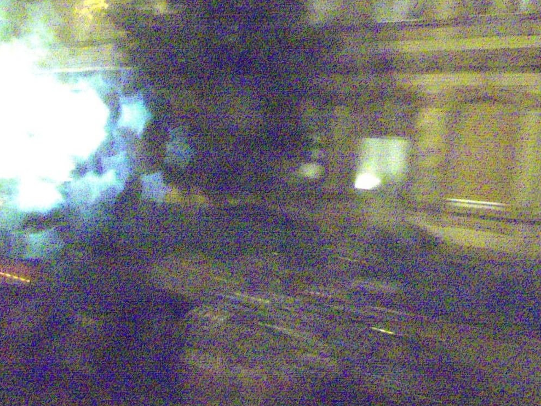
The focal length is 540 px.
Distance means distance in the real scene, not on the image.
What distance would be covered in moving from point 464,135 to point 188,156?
5570mm

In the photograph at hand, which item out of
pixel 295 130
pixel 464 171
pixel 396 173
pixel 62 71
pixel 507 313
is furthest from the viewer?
pixel 62 71

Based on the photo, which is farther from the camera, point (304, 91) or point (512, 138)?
point (512, 138)

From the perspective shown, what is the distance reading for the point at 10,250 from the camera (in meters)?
3.01

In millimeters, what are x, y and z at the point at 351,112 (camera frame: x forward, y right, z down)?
(12044, 1759, -1918)

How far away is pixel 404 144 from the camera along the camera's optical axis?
11.8 m

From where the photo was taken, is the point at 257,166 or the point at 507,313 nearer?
the point at 507,313

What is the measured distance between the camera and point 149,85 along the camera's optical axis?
31.0 ft

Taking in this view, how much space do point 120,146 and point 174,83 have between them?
250cm

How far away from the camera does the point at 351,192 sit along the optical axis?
469 inches

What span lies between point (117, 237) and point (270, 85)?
5.03 metres

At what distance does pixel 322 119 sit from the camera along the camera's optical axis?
1188cm

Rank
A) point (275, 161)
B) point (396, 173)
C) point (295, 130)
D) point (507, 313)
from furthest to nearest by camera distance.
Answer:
point (396, 173) > point (275, 161) > point (295, 130) > point (507, 313)

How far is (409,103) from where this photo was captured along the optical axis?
38.4 ft

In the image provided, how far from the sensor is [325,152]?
40.2 feet

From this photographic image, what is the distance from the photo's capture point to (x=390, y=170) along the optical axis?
11887 mm

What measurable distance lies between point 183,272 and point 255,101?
306 centimetres

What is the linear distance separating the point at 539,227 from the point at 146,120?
25.0 ft

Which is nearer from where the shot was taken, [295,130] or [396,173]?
[295,130]

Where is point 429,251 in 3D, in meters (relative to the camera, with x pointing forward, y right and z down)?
(9.08, 2.60, 0.78)

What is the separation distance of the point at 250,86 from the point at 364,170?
13.5 ft

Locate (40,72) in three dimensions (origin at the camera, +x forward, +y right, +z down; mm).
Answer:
(16644, -7268, -3953)

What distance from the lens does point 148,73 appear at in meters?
9.56
